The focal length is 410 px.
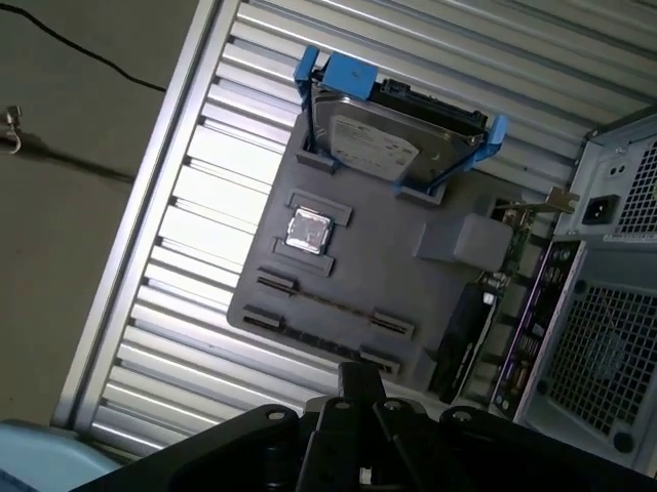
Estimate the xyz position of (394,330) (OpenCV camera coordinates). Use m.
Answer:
(0.057, 0.070, 0.351)

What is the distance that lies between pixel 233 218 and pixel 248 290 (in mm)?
67

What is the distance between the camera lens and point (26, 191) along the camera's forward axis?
1.15 m

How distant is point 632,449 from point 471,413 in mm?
174

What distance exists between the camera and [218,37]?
0.37 meters

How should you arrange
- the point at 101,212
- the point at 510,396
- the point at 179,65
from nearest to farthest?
the point at 510,396 → the point at 179,65 → the point at 101,212

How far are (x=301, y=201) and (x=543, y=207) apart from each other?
0.625ft

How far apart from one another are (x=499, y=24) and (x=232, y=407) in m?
0.43

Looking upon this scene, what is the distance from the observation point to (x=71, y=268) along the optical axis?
114.9 centimetres

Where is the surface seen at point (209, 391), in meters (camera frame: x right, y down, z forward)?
(-0.111, 0.131, 0.375)

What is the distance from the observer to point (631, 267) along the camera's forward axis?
0.26 meters

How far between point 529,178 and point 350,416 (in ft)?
1.12

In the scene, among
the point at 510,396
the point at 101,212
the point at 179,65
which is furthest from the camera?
the point at 101,212

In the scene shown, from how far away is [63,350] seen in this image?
1.16 metres

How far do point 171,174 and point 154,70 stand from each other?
0.97m

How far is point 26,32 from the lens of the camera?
1162mm

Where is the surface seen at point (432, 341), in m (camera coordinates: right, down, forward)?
(0.094, 0.083, 0.367)

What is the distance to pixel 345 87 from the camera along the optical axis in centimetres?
21.3

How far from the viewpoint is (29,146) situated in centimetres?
114.2

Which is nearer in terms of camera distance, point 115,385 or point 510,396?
point 510,396

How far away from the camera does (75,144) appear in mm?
1157

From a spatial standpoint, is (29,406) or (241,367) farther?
(29,406)

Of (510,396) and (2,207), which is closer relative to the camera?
(510,396)
